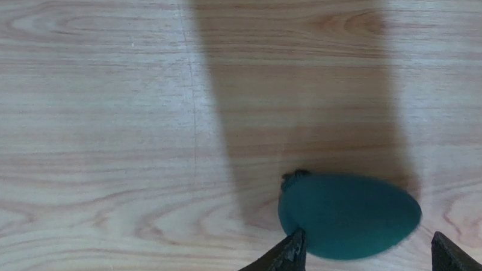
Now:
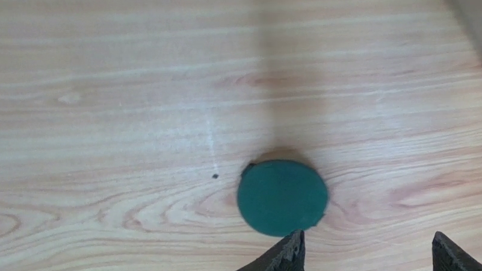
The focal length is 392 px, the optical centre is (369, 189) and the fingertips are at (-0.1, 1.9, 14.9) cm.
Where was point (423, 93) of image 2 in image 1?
out of view
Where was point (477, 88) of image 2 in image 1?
out of view
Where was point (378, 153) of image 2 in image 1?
out of view
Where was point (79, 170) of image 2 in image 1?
[63, 152]
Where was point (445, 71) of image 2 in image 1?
out of view
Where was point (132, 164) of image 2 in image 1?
[150, 149]
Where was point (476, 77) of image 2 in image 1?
out of view
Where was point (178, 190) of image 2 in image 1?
[222, 191]
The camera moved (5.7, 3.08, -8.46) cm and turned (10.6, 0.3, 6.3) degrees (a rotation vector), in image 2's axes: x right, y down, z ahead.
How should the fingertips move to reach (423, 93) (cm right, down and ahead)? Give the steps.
Same point in image 1: out of view, so can't triangulate
Estimated depth ≈ 22.7 cm
Right of the camera = (x - centre x) × depth / focal length = (423 - 369) × 22.7 / 392 = 3.1 cm
Down from the camera = (y - centre y) × depth / focal length = (93 - 189) × 22.7 / 392 = -5.6 cm
Offset = (right, down, depth) - fingertips = (3.1, -5.6, 22.7) - (-0.1, 1.9, 14.9) = (3.2, -7.5, 7.8) cm
Would the fingertips close on that exact spot? no
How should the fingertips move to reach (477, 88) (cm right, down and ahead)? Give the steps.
Same point in image 1: out of view, so can't triangulate
Estimated depth ≈ 23.3 cm
Right of the camera = (x - centre x) × depth / focal length = (477 - 369) × 23.3 / 392 = 6.4 cm
Down from the camera = (y - centre y) × depth / focal length = (88 - 189) × 23.3 / 392 = -6.0 cm
Offset = (right, down, depth) - fingertips = (6.4, -6.0, 23.3) - (-0.1, 1.9, 14.9) = (6.5, -7.9, 8.4) cm
Would the fingertips close on that exact spot? no
